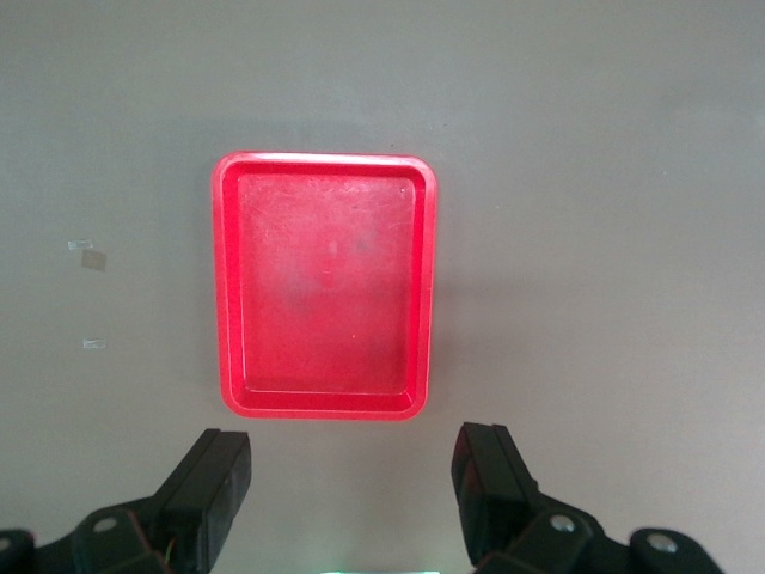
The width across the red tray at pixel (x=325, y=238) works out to 0.265 metres.
